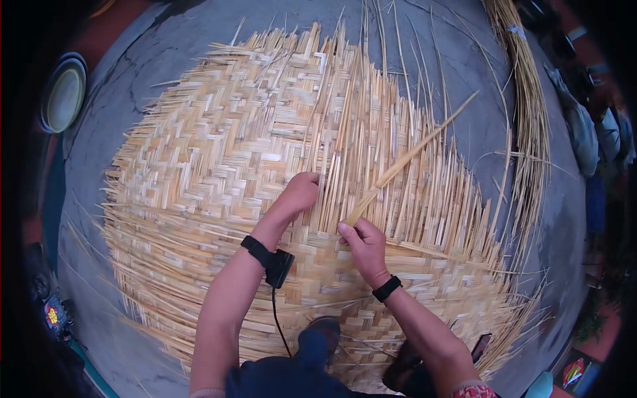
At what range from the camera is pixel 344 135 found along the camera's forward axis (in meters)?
0.444

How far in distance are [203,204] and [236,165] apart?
0.132 meters

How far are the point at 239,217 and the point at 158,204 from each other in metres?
0.276

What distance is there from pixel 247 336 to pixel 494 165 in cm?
95.9

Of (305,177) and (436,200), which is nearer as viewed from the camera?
(305,177)

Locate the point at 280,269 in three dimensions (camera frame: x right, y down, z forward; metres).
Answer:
(-0.089, 0.103, 0.338)

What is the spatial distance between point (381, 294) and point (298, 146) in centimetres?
37.1

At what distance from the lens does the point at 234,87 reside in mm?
441

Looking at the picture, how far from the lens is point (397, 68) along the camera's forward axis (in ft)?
1.656

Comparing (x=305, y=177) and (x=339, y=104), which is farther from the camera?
(x=339, y=104)

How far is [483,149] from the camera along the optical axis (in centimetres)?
52.3

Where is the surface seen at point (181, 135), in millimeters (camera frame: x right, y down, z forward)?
(-419, -208, 426)

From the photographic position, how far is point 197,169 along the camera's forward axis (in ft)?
1.434

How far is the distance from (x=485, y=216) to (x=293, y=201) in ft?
1.832

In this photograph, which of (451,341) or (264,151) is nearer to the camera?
(451,341)

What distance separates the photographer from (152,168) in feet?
1.380

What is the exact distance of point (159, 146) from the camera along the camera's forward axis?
1.382ft

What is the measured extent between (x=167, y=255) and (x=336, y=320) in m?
0.503

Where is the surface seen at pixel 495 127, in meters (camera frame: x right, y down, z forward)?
(0.613, -0.308, 0.534)

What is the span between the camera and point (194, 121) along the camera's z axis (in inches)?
16.92

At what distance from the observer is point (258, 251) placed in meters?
0.299
